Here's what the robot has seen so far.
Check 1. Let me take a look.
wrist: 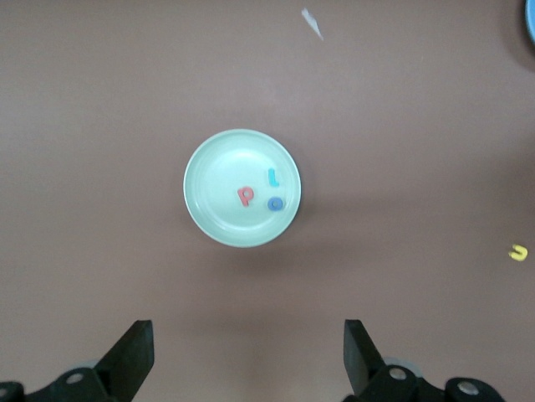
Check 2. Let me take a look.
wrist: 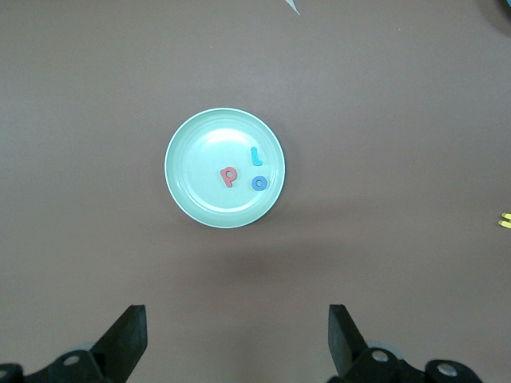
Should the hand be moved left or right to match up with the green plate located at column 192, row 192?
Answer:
Left, judging by the image.
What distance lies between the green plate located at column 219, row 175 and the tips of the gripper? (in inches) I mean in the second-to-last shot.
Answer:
The fingertips are 16.4 in from the green plate located at column 219, row 175.
